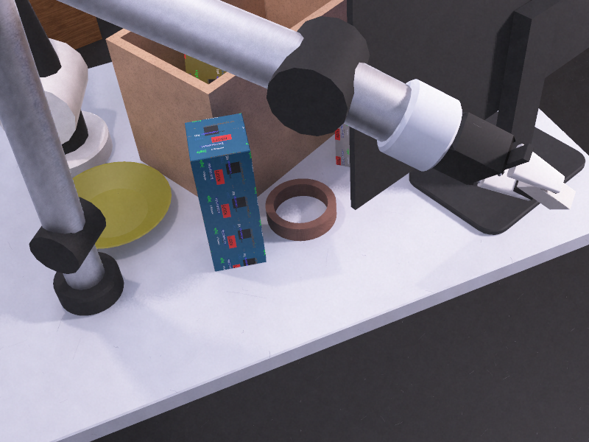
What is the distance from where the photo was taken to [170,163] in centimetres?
112.2

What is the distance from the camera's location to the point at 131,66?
102.6 cm

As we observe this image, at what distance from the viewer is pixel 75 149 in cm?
116.2

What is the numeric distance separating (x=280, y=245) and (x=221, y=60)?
0.474 meters

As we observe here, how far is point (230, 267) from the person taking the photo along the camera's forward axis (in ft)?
3.364

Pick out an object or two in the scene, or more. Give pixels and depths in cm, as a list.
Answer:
- box (226, 190): 92.3 cm
- monitor (477, 73): 92.6 cm
- plate (125, 199): 112.7 cm

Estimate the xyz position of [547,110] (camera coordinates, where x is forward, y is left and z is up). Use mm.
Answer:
(2527, -833, 365)

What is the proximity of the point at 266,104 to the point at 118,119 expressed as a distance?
343 mm

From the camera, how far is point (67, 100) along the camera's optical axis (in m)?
1.068

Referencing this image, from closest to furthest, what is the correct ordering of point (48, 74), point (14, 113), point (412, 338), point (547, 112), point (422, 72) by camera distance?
1. point (14, 113)
2. point (422, 72)
3. point (48, 74)
4. point (412, 338)
5. point (547, 112)

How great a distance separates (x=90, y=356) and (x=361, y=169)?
406 mm

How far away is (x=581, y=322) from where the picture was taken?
76.91 inches

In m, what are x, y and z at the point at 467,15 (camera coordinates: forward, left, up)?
(0.844, -0.191, 0.226)

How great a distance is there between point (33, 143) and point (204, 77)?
0.315 metres

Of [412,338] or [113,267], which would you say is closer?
[113,267]

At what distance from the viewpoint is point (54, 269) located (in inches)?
36.84

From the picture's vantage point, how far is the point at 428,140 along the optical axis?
602mm

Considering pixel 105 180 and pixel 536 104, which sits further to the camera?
pixel 105 180
